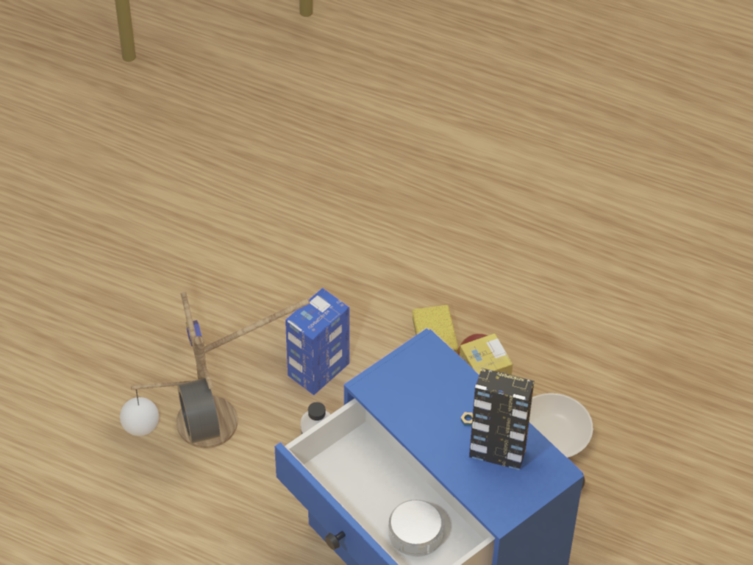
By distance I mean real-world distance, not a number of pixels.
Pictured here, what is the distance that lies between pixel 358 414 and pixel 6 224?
93.6 cm

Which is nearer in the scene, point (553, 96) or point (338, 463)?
point (338, 463)

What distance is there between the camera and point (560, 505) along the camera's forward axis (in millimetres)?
3053

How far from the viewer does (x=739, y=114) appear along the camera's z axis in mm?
3944

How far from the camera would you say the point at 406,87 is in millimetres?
3980

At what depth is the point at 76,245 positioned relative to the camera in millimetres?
3722

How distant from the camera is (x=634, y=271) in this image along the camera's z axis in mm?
3696

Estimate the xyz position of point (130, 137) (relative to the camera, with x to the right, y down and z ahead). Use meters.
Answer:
(-0.482, -0.285, 3.891)

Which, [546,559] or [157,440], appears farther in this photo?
[157,440]

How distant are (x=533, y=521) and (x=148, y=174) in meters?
1.204

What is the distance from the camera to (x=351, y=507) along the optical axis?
3.118 m

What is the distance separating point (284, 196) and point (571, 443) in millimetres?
765

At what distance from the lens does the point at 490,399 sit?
114.95 inches

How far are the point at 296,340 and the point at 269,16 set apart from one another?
937 mm

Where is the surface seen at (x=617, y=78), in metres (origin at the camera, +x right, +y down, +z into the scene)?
(0.486, -0.411, 4.002)

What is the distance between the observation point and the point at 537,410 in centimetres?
348.7

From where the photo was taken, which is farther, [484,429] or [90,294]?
[90,294]
